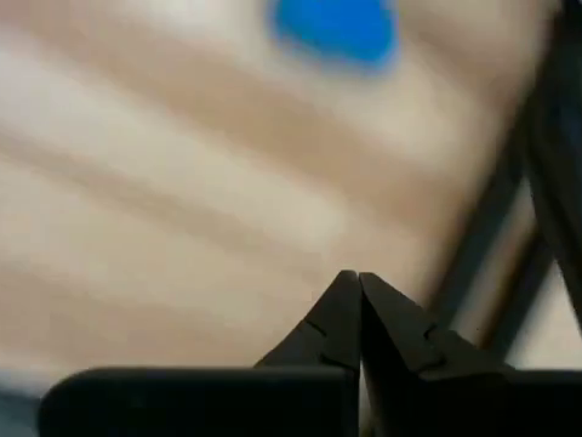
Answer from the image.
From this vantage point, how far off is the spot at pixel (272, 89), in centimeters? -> It's roughly 19.9 centimeters from the lens.
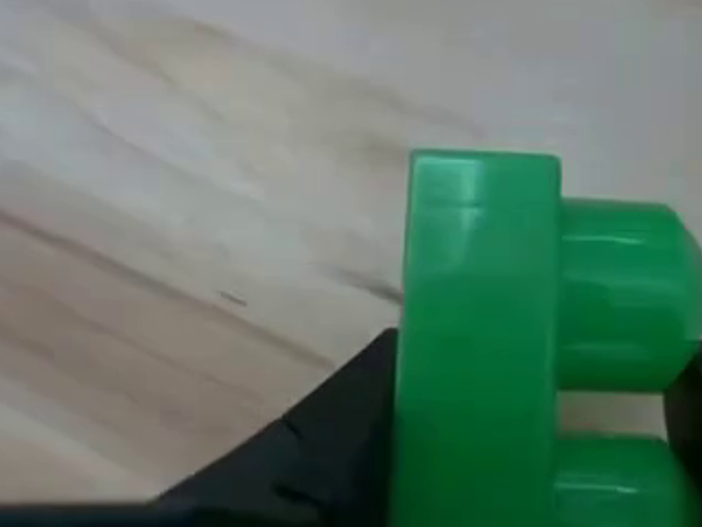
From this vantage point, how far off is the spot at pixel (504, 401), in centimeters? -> It's roughly 7.9 centimeters from the lens.
